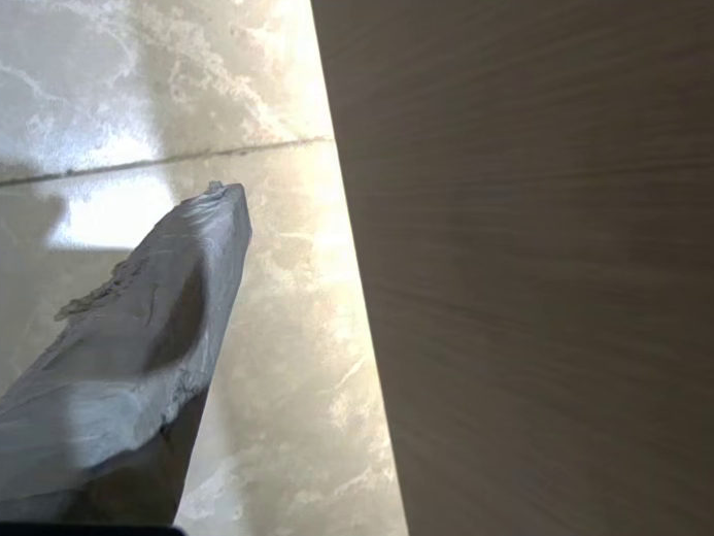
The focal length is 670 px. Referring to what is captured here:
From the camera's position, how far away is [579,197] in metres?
0.189

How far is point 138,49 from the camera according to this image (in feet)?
1.695

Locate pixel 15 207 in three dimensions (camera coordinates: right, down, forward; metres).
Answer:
(-0.234, -0.043, 0.496)

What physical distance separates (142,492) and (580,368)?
158mm

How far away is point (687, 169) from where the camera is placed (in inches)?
5.90

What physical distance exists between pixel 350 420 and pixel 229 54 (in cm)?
32.3

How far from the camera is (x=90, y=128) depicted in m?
0.510

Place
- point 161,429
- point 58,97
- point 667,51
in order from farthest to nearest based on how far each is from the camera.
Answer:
point 58,97
point 667,51
point 161,429

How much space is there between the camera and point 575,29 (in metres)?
0.175

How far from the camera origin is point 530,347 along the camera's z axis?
23.2cm

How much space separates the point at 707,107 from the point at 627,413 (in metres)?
0.094

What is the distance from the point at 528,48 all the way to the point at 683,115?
0.062m

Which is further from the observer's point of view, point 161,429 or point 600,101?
point 600,101

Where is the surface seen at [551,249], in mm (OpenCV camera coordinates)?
(62, -6, 208)

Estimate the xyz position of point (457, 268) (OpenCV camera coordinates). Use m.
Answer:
(0.041, 0.000, 0.268)

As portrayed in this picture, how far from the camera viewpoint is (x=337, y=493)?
1.963ft

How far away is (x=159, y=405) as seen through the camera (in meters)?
0.087

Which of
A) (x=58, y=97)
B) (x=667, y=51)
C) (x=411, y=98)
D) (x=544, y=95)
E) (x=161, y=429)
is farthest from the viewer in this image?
(x=58, y=97)

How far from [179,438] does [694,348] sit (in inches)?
5.05

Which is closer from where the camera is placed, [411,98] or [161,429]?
[161,429]

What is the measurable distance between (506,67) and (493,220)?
55 mm

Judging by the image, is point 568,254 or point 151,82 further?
point 151,82

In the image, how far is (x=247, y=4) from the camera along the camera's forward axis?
1.780 ft
